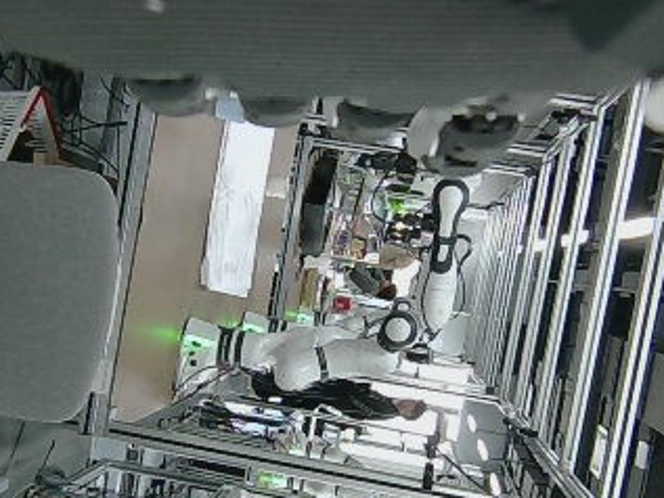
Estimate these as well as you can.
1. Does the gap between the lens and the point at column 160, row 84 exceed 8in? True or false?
False
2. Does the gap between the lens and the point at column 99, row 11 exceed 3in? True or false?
True
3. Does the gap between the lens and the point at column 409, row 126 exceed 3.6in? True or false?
True
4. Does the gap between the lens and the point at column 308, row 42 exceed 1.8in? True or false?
True
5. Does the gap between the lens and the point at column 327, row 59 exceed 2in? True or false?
True
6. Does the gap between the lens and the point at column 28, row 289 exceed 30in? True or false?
True
